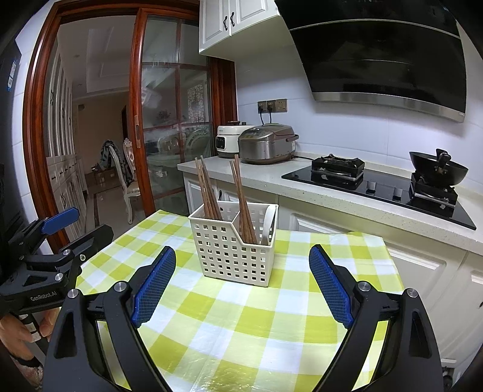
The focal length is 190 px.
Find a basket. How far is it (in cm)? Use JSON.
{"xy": [225, 257], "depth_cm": 33.6}
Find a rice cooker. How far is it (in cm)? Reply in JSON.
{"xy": [227, 136], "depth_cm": 117.1}
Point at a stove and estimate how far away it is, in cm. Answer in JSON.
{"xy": [331, 172], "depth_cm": 72.4}
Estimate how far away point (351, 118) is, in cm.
86.6
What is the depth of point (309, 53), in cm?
69.0
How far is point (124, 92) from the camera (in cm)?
385.5
